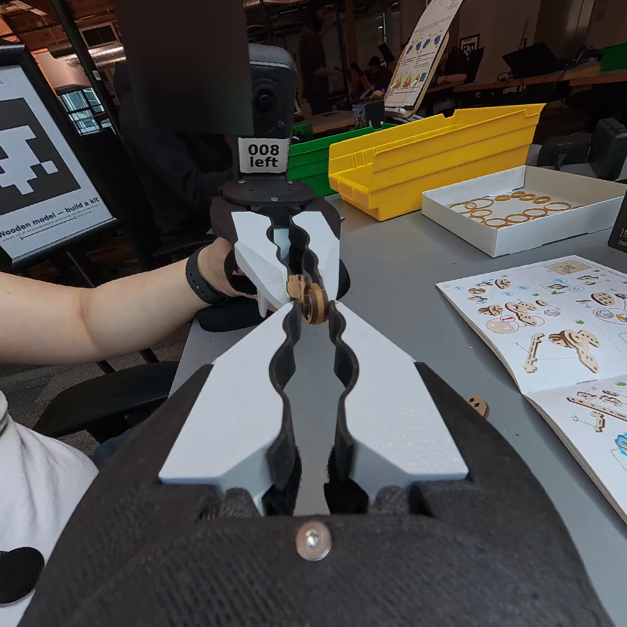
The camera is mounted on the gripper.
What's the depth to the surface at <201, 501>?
5.8 centimeters
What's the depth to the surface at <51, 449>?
30.3 centimeters
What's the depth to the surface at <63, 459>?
29.7 centimeters
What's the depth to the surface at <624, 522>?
13.3 centimeters
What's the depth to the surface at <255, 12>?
516.2 centimeters
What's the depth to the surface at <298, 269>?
24.2 centimeters
